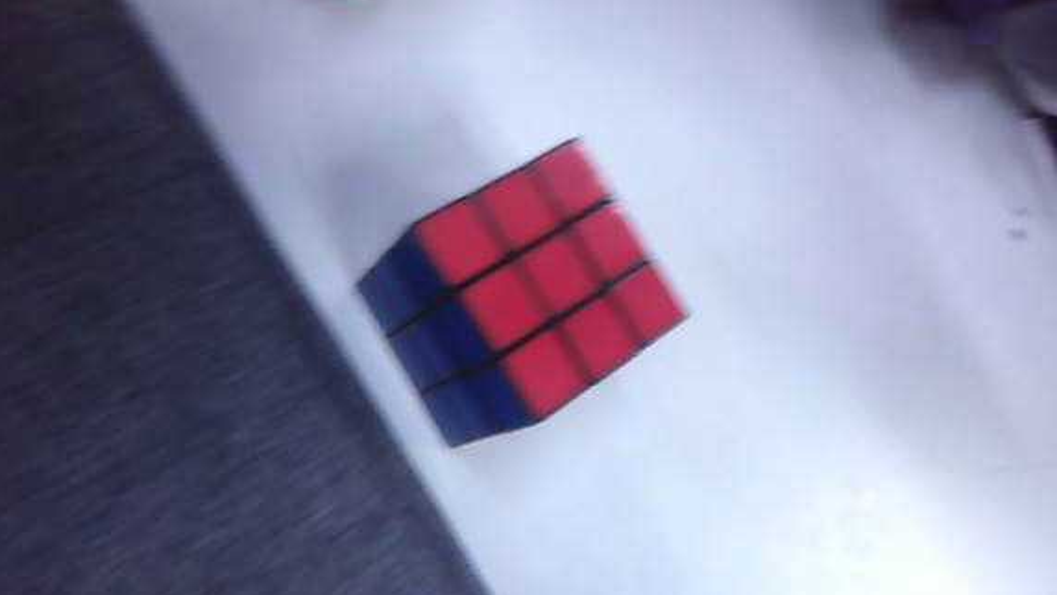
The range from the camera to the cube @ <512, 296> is 0.202m.
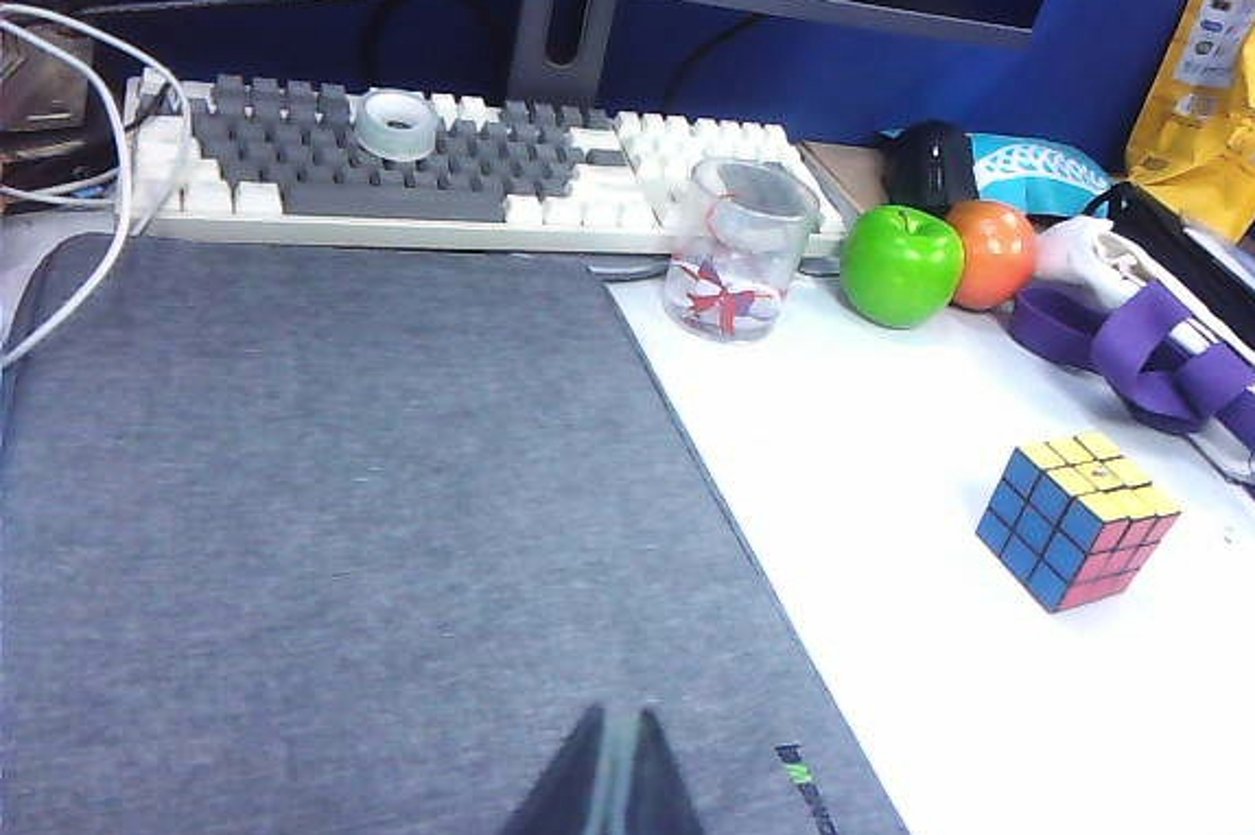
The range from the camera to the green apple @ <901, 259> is 0.630m.
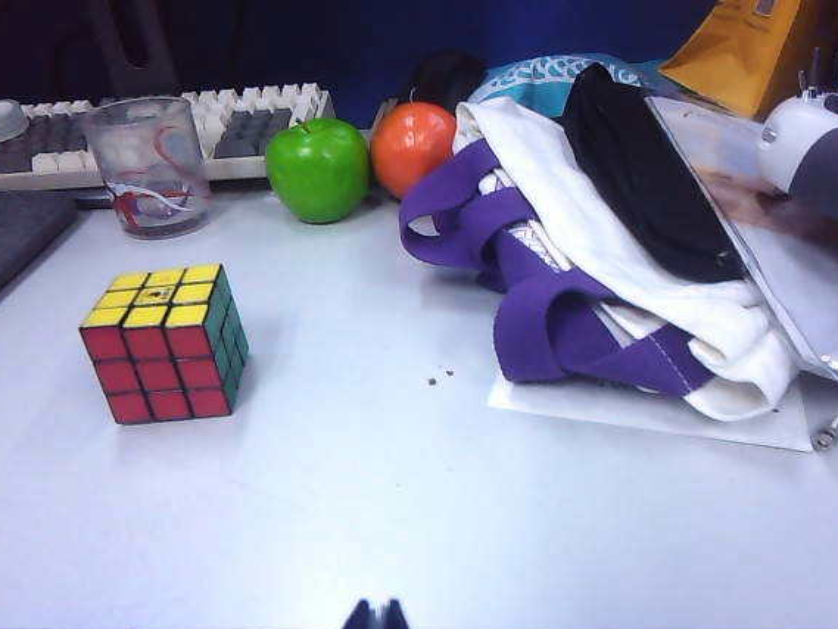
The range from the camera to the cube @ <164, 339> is 0.310m.
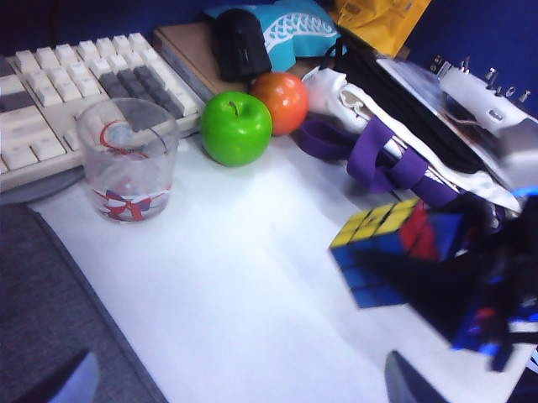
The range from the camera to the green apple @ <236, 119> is 0.394m.
